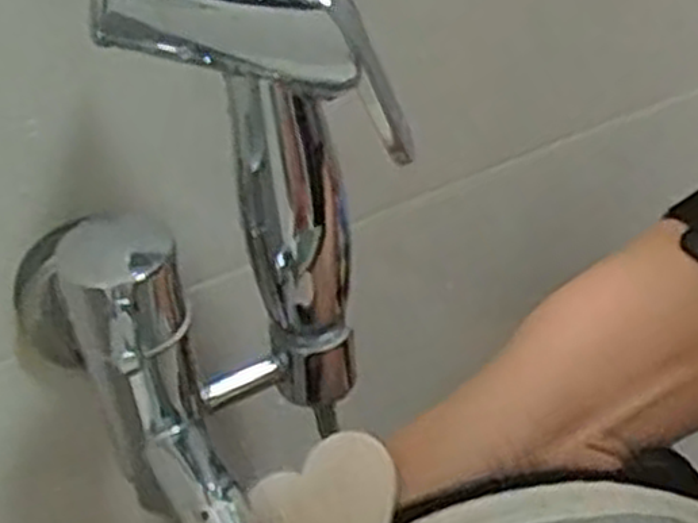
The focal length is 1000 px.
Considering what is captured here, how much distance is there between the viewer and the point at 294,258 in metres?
0.305

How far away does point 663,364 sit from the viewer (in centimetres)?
30.1

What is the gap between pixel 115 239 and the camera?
26.7 cm

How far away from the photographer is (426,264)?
391 mm

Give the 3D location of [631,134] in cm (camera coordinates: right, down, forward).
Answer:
(11.8, -5.3, 41.7)

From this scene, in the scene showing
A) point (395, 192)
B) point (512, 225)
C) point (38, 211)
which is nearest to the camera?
point (38, 211)

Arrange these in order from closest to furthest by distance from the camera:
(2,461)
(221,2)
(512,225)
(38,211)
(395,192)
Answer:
(221,2), (38,211), (2,461), (395,192), (512,225)

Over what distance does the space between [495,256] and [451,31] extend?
0.100 m

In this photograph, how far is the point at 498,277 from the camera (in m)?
0.413

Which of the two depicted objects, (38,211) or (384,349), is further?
(384,349)

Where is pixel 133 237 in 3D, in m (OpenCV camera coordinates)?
(-0.058, -0.007, 0.269)

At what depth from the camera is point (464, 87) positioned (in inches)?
14.26

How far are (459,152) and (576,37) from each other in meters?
0.063

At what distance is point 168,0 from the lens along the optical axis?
0.230 metres

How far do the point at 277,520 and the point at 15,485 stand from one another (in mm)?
100

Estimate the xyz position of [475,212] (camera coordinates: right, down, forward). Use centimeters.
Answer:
(5.0, -1.9, 39.2)

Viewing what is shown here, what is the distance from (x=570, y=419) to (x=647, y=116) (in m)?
0.174

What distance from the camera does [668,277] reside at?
0.305 metres

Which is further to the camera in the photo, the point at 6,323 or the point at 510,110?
the point at 510,110

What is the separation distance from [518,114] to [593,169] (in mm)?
53

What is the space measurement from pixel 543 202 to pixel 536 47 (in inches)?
2.66

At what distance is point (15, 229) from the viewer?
0.952 ft

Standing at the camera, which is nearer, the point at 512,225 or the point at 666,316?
the point at 666,316
